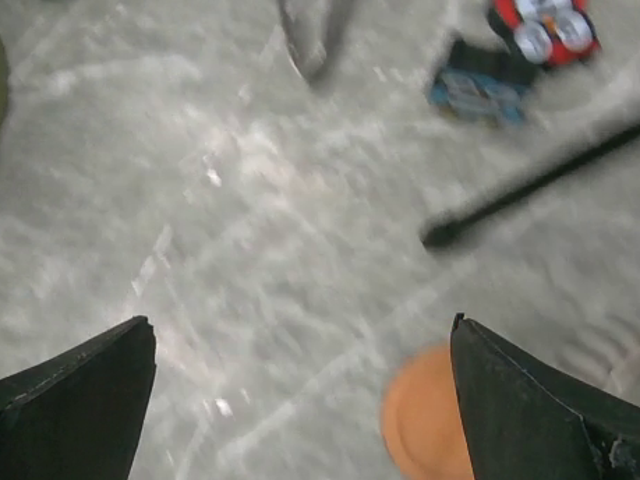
Query: how far is it the point at <396, 307> to the point at <392, 41>
a: 3.1in b: 6.5in
Result: b
Query: how far is it the point at <458, 427> to the point at <474, 438>
a: 4.2in b: 8.2in c: 15.7in
Result: b
Query: how far is it the point at <25, 133> to the point at <50, 141>
Report lengths in inches.
Result: 0.7in.
Query: depth of the point at <396, 307>
a: 13.0in b: 6.3in
Result: a
Query: What's the z-distance of the point at <50, 141> from the camera?
a: 22.5in b: 8.9in c: 14.2in
Result: c
Query: The point at <474, 438> or the point at <25, 133>, which one's closer?
a: the point at <25, 133> b: the point at <474, 438>
Result: b
